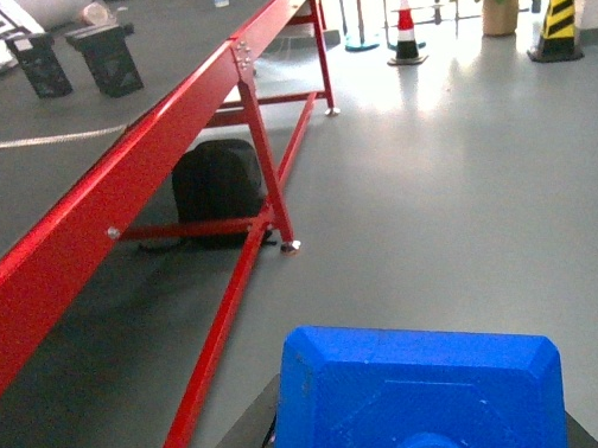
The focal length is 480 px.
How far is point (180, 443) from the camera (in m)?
1.11
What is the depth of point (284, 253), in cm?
189.2
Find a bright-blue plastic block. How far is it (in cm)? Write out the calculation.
Location: (419, 437)
Edge pixels: (277, 436), (565, 436)
Size in pixels = 565 - 277 = 288 px
Physical size ≈ 4.1 cm
Distance from the camera = focal length × physical size / size in pixels = 480 × 4.1 / 288 = 6.8 cm
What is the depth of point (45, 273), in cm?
62.7
